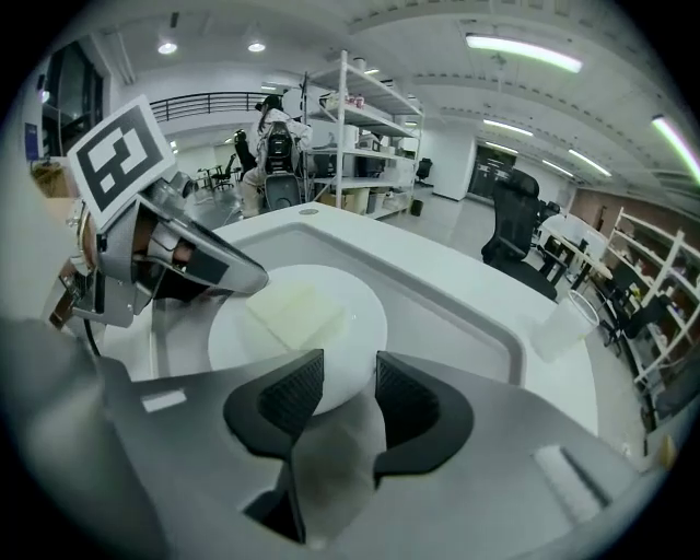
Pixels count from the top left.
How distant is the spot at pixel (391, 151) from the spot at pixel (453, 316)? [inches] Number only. 96.9
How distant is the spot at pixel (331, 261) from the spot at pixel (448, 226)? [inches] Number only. 121.1
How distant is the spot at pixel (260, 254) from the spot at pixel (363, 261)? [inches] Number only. 5.5
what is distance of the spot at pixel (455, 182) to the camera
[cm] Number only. 428.8
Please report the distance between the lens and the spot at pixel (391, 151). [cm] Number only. 188.7
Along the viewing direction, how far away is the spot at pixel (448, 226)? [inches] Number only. 102.2
